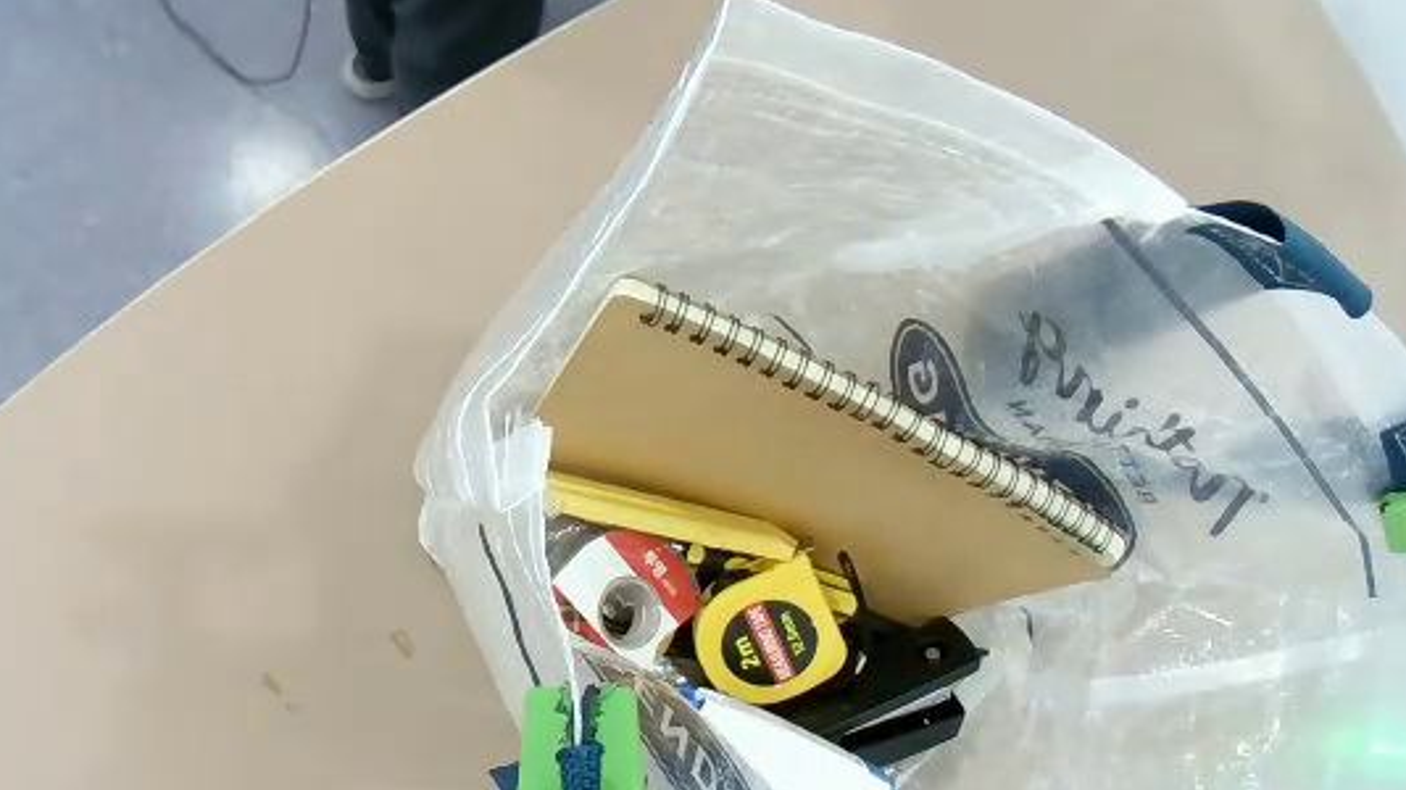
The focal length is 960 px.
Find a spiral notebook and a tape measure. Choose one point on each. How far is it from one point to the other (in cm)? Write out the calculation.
Spiral notebook: at (864, 470), depth ≈ 27.5 cm
Tape measure: at (767, 635), depth ≈ 34.2 cm
Gap in the image plane ≈ 6.3 cm
Depth gap = 34.2 − 27.5 = 6.7 cm
Straight-line distance = √(gap in the image plane² + depth gap²) = √(6.3² + 6.7²) = 9.2 cm
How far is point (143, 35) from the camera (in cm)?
121.3
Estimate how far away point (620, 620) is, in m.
0.35
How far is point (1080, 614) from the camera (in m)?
0.35
